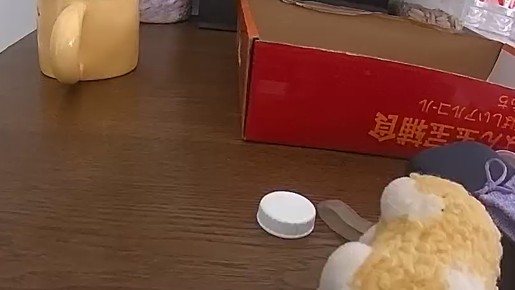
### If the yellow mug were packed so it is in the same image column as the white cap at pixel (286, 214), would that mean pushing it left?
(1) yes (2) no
(2)

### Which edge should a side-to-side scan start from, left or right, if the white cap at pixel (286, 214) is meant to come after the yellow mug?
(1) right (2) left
(2)

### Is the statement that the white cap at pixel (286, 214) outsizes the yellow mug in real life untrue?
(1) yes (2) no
(1)

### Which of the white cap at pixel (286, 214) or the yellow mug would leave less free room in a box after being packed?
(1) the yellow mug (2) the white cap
(1)

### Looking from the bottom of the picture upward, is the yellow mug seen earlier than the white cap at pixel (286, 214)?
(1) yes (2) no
(2)

